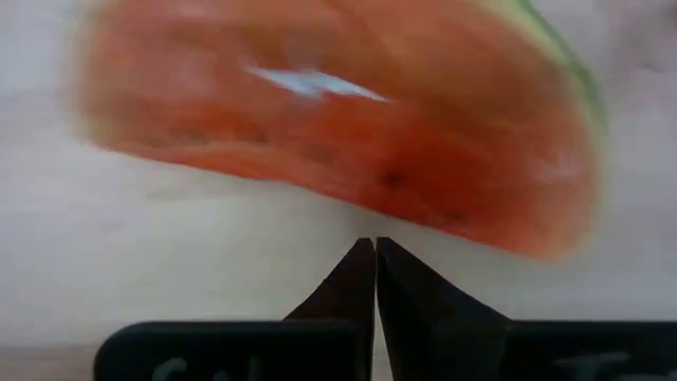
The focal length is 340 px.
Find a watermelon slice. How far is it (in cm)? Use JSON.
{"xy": [339, 116], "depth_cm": 10.9}
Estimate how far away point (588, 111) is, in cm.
10.2
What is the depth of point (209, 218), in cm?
11.9
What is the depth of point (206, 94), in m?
0.11
